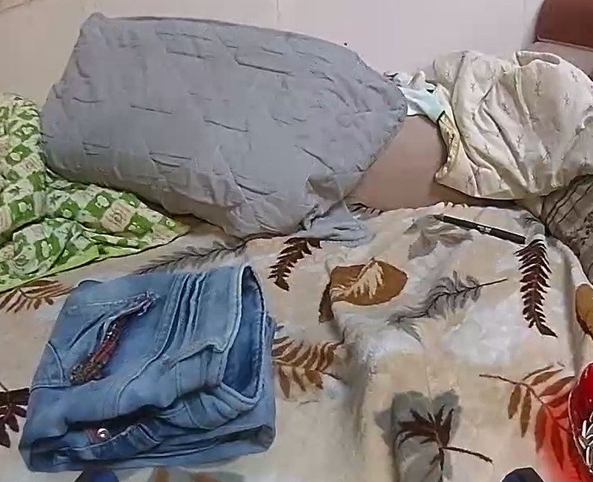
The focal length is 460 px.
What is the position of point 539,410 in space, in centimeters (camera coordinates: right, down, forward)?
(21.9, 14.3, 34.5)

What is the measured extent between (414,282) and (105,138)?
505 mm

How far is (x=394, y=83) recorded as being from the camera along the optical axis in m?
0.764

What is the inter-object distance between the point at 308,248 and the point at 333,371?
259mm

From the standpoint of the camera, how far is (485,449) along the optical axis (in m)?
0.315

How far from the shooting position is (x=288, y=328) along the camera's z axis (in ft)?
1.555

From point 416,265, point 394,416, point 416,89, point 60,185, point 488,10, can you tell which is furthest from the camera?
point 488,10

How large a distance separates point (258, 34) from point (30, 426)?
0.664m

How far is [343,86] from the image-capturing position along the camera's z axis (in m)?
0.697

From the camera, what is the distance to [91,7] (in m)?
0.875

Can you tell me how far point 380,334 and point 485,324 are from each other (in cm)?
17.7

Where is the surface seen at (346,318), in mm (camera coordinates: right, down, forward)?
(47, 73, 424)

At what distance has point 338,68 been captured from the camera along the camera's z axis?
0.699 metres

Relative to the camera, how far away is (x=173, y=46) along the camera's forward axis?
0.716m

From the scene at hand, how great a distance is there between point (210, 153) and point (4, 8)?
0.778 metres

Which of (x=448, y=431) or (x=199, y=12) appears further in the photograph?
(x=199, y=12)

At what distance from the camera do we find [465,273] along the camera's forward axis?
55.7 cm

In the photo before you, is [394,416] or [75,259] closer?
[394,416]

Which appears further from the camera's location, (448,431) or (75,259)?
(75,259)

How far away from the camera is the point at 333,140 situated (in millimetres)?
676

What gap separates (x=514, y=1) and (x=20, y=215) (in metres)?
1.128

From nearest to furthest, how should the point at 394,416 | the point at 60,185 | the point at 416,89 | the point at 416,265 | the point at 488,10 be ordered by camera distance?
1. the point at 394,416
2. the point at 416,265
3. the point at 60,185
4. the point at 416,89
5. the point at 488,10

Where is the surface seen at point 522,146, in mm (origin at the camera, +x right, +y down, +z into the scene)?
(386, -180, 713)
